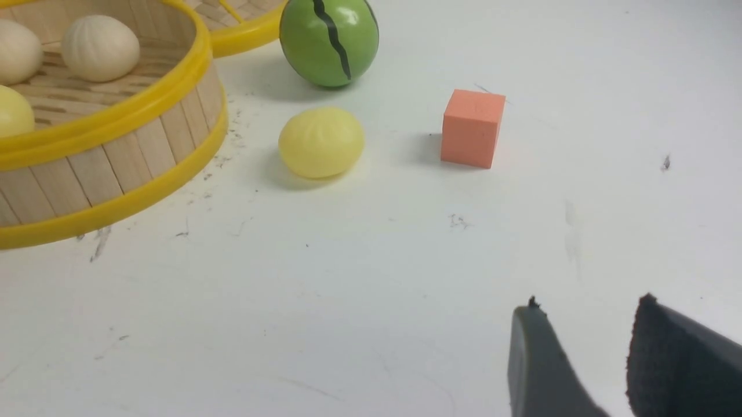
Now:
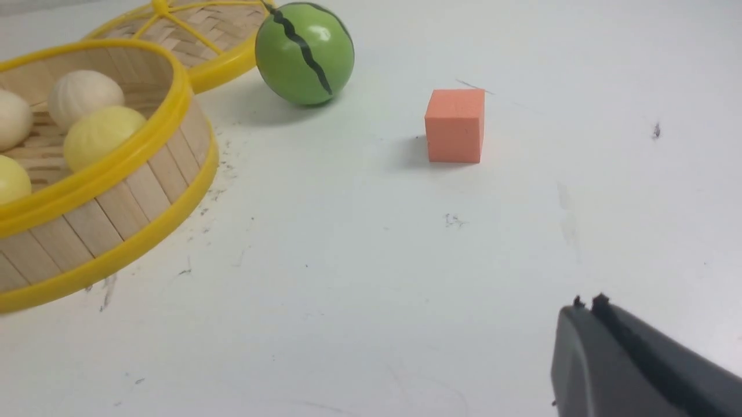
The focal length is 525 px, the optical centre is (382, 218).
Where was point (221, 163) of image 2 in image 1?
[230, 131]
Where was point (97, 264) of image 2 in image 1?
[92, 214]
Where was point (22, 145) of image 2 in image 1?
[27, 82]
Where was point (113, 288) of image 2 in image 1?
[106, 240]
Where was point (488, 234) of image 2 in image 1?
[492, 240]
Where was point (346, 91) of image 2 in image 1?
[364, 78]
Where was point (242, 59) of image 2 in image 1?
[263, 31]
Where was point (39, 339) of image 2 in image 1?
[23, 281]
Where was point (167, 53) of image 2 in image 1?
[191, 12]
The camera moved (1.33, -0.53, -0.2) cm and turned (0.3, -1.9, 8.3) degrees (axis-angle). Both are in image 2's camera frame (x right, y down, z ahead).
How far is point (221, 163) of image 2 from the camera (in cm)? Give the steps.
Match in image 1: (230, 131)
Lens distortion: small
Without the rotation = (230, 131) rotated by (-0.3, 1.9, -8.3) degrees = (238, 156)
Parallax in x = 238 - 221 = 17 px
Pixels from centre = 238 - 382 = -144 px
Depth = (focal length * move right - pixels from centre * move ahead) / parallax = (525 * 1.33 - (-144) * (-0.2)) / 17 = (698.25 - 28.8) / 17 = 669.45 / 17 = 39.4 cm
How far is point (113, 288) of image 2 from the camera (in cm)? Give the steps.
Match in image 1: (106, 240)
Lens distortion: small
Without the rotation = (106, 240) rotated by (-0.3, 1.9, -8.3) degrees = (134, 280)
Parallax in x = 134 - 113 = 21 px
Pixels from centre = 134 - 382 = -248 px
Depth = (focal length * move right - pixels from centre * move ahead) / parallax = (525 * 1.33 - (-248) * (-0.2)) / 21 = (698.25 - 49.6) / 21 = 648.65 / 21 = 30.9 cm
